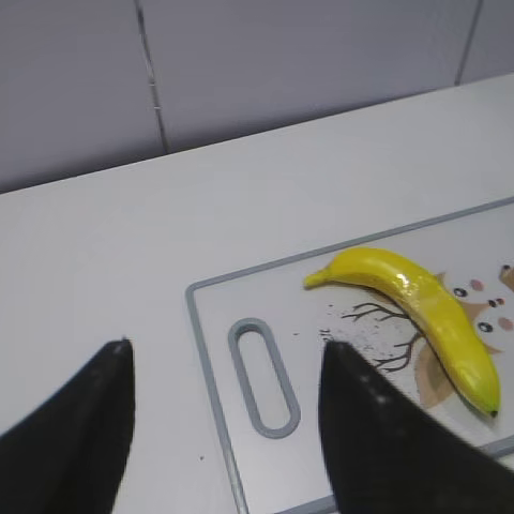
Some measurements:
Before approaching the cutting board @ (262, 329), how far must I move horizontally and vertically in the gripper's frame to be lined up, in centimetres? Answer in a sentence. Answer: To line the gripper up with the cutting board @ (262, 329) in its own frame, it should move 3.7 centimeters right and 17.0 centimeters down.
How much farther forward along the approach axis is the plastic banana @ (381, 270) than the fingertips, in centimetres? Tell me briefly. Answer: About 33.1 centimeters along the axis.
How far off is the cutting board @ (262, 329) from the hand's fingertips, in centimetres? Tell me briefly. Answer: 36.2 centimeters in a straight line.
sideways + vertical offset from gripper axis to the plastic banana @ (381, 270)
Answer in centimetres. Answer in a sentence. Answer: It's 14.3 centimeters right and 11.7 centimeters down in the gripper's frame.
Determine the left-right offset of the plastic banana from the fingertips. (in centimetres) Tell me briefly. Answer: 14.3 centimeters right, approximately.
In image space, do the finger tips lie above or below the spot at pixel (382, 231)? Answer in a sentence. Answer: In the picture, the finger tips are below the spot at pixel (382, 231).
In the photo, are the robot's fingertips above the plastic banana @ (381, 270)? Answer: No.
